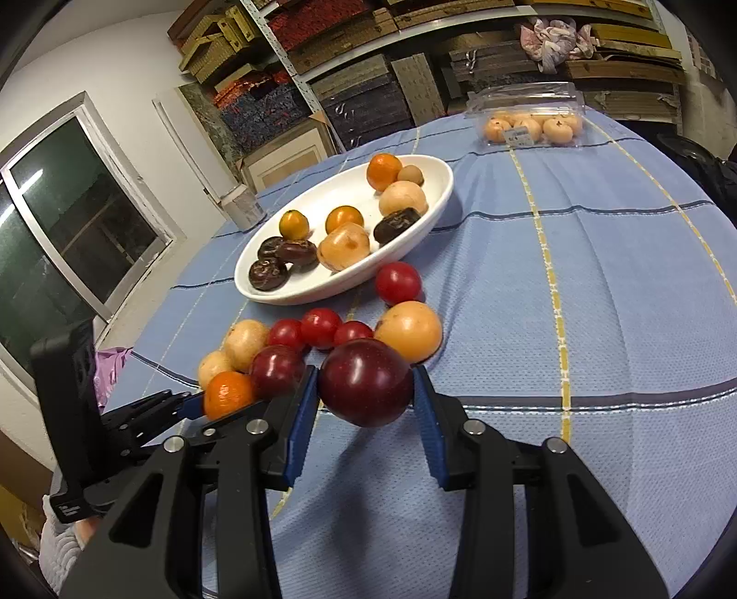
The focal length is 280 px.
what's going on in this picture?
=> a black gripper with blue pads is holding a dark red round fruit over a table with a blue cloth, with more fruit and a white dish of produce behind it.
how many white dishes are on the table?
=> just one
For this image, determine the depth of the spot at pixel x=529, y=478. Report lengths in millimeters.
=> 60 mm
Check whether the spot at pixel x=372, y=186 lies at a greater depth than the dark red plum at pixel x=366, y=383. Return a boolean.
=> True
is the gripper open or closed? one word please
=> closed
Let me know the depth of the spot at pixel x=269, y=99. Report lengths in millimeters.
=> 1210 mm
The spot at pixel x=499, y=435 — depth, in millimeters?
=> 69 mm
